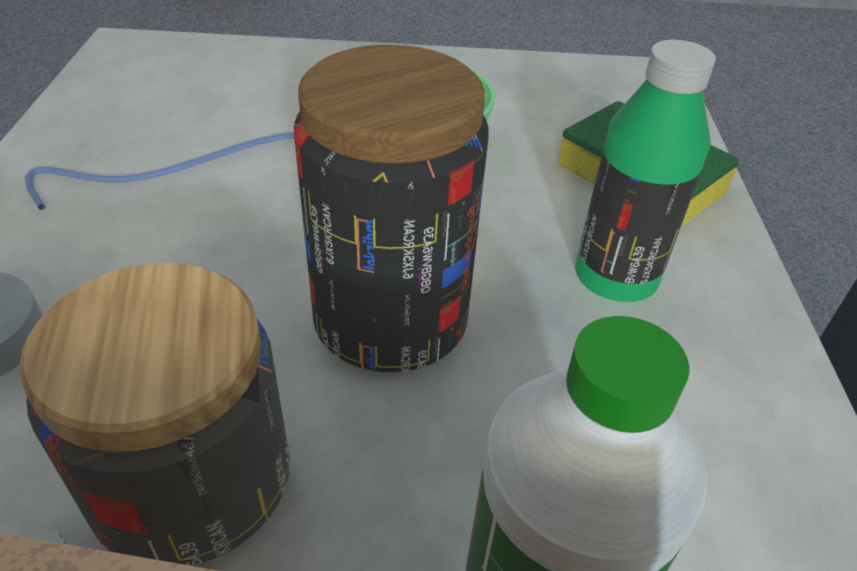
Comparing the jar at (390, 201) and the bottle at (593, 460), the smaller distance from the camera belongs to the bottle.
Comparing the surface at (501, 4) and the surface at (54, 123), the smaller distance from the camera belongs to the surface at (54, 123).
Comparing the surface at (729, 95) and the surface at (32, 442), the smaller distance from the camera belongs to the surface at (32, 442).
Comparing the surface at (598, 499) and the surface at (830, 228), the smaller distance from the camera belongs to the surface at (598, 499).
